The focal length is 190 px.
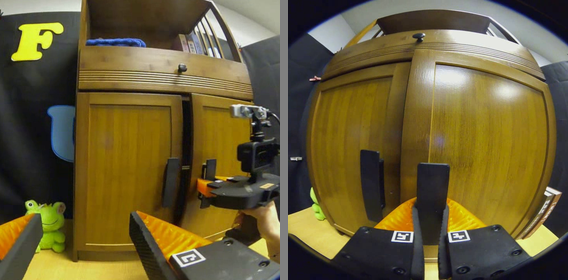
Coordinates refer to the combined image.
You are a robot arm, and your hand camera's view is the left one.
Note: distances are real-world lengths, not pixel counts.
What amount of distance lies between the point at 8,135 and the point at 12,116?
116 mm

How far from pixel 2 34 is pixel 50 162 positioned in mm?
951

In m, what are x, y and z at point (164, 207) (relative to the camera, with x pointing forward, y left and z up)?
(0.470, -0.077, -0.206)

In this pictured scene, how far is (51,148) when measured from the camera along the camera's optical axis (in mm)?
830

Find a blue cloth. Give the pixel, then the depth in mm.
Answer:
(116, 42), 504 mm

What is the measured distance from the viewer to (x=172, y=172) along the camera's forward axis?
1.501 feet

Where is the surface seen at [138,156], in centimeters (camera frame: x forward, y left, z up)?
(46.7, 0.2, -4.8)

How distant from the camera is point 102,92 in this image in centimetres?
44.2

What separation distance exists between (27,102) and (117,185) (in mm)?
687

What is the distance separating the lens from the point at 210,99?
0.497 m

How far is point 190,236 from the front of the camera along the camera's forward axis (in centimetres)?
10.8

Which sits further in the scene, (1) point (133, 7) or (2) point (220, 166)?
(1) point (133, 7)

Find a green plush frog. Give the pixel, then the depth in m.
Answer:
(49, 224), 0.488 m

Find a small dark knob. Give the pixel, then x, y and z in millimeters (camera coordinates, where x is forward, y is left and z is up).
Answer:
(182, 68), at (473, -131, 219)

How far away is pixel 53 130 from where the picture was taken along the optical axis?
832mm

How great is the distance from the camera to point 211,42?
0.751 metres

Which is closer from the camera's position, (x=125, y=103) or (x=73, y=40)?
(x=125, y=103)

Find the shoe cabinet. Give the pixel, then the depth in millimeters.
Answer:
(132, 173), 465 millimeters

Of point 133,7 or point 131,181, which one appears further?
point 133,7

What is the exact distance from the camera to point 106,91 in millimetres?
455

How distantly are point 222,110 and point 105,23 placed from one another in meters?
0.802
